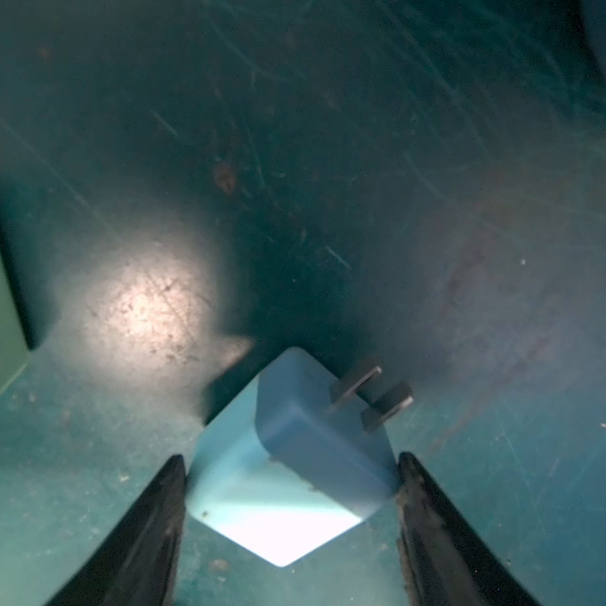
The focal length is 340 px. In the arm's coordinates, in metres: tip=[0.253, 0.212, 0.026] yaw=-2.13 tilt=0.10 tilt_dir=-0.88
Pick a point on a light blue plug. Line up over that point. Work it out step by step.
Light blue plug: at (293, 462)
Where the gripper would land: (296, 485)
Error right in the image ~ -0.001 m
Error up in the image ~ 0.019 m
Image right, in the arm's axes = (cos(yaw), sin(yaw)) = (cos(-2.13), sin(-2.13)) = (-0.531, -0.848)
Image up, in the arm's axes = (-sin(yaw), cos(yaw)) = (0.848, -0.531)
Move = error right * image right + error up * image up = -0.001 * (-0.531, -0.848) + 0.019 * (0.848, -0.531) = (0.017, -0.009) m
New position = tip + move = (0.253, 0.212) + (0.017, -0.009) = (0.270, 0.203) m
Distance to move = sqrt(0.017**2 + (-0.009)**2) = 0.019 m
Lined up to begin with (within 0.02 m)? 0.019 < 0.02, so yes
